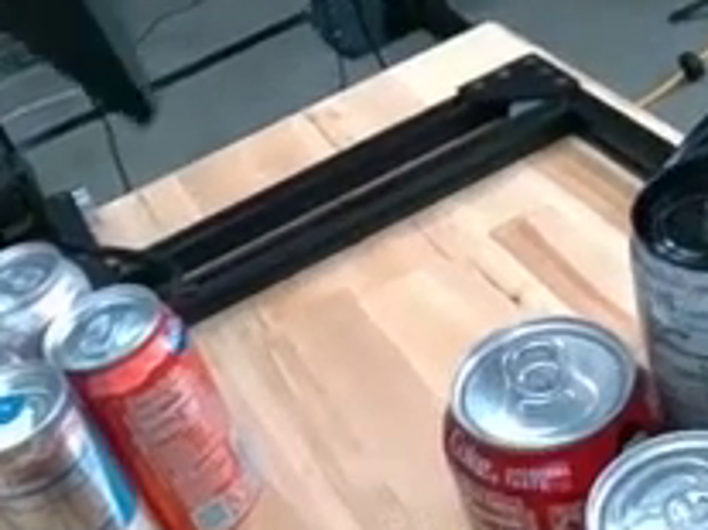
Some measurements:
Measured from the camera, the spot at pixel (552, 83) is 0.750 metres away.
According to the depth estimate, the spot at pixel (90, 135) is 2.964 metres from the camera.
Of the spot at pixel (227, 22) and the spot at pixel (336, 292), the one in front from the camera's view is the spot at pixel (336, 292).
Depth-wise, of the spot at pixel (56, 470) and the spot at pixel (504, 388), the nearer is the spot at pixel (504, 388).
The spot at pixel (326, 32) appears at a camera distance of 2.993 metres.
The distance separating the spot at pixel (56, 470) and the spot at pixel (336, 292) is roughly 0.263 metres.
